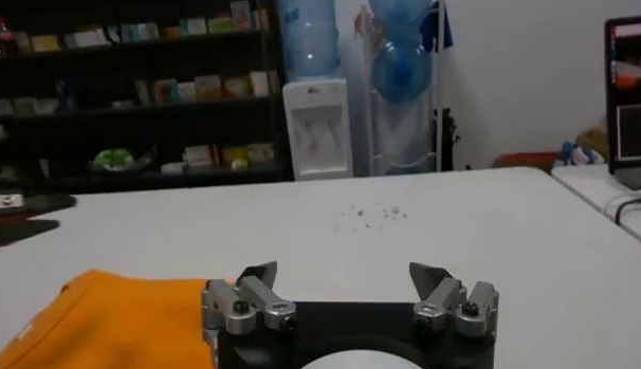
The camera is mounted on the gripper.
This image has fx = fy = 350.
- the surface at (484, 79) or the shirt located at (112, 331) farther away: the surface at (484, 79)
- camera-to-surface at (445, 176) distance: 0.656 m
- the surface at (351, 111) or the surface at (167, 284) nearer camera: the surface at (167, 284)
- the surface at (493, 221) depth estimate: 0.486 m
- estimated depth of the surface at (121, 265): 0.487 m
